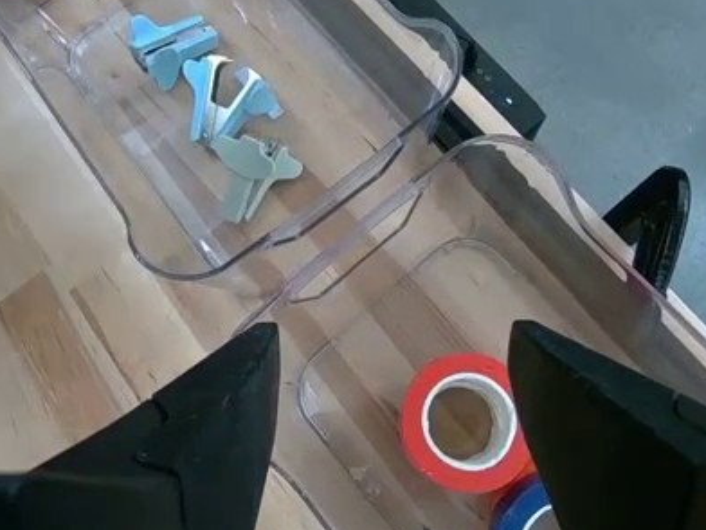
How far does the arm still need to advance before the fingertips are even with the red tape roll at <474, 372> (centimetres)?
It's 13.4 cm.
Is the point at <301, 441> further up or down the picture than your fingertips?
In the picture, the point at <301, 441> appears further down.
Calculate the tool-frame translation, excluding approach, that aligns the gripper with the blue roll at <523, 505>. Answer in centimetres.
Move 6.5 cm to the right and 13.7 cm down.
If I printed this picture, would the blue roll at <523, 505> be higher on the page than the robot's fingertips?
No.
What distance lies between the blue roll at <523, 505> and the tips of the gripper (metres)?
My estimate: 0.180 m.
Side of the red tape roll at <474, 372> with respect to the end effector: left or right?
Right, I think.
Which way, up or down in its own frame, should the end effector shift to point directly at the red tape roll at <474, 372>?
Go down.
